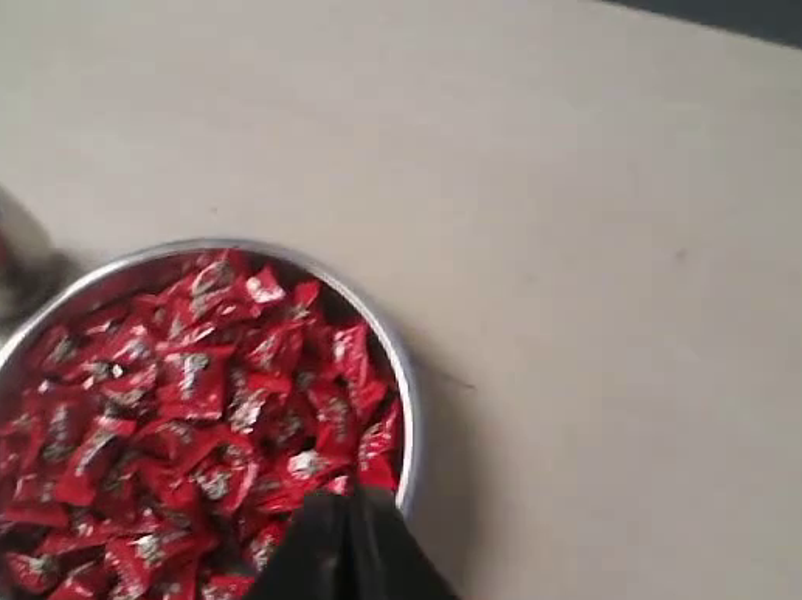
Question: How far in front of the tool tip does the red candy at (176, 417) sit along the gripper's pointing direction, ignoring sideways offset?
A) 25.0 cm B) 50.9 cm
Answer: A

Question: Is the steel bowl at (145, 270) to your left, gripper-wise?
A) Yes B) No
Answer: A

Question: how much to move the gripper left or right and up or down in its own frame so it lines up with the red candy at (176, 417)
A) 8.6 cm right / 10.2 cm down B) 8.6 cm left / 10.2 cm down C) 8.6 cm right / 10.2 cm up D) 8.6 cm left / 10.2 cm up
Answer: B

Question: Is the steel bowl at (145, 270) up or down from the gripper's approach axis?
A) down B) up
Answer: A

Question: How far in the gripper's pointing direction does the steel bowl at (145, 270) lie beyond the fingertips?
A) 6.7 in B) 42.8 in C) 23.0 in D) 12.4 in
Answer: D

